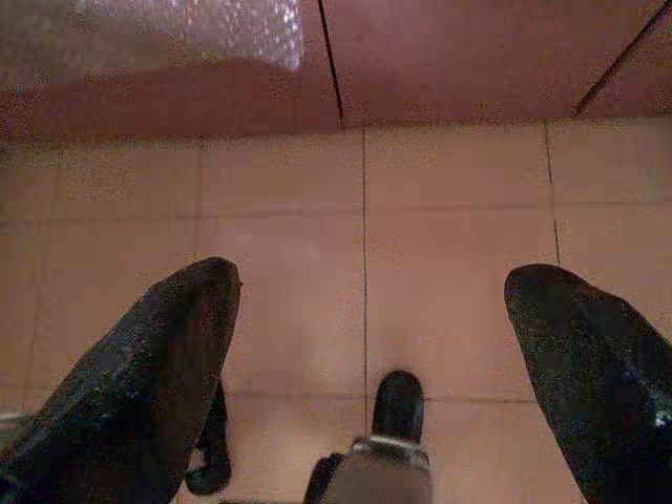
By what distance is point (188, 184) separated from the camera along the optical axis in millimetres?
736

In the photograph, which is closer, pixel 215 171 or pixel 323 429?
pixel 323 429

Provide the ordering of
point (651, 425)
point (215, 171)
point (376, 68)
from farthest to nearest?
point (215, 171)
point (376, 68)
point (651, 425)

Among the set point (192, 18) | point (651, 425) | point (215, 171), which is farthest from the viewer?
point (215, 171)

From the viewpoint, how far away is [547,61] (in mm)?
506

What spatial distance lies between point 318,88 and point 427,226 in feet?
0.88

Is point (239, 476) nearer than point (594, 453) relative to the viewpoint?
No

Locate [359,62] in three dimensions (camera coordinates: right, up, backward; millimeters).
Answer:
(29, 220, -501)

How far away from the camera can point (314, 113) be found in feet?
2.04

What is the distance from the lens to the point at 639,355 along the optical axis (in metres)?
0.06

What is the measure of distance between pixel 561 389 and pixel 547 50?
0.53 m

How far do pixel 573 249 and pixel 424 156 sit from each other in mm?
267

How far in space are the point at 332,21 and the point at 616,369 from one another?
1.462 ft

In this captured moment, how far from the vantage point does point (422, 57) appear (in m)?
0.50

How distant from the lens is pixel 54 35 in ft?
1.39

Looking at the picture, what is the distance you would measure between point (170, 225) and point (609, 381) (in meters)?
0.74

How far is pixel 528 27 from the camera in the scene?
0.45 meters

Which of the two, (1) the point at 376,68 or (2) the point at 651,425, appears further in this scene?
(1) the point at 376,68

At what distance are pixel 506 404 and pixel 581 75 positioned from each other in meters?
0.46

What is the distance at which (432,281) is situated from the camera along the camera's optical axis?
0.65 m

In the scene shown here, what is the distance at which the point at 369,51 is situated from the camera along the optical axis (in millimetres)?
483

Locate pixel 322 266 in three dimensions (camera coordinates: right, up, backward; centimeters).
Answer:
(-2.0, -3.1, -67.4)

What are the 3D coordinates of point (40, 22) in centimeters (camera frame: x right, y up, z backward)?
(-28.6, 21.8, -40.7)
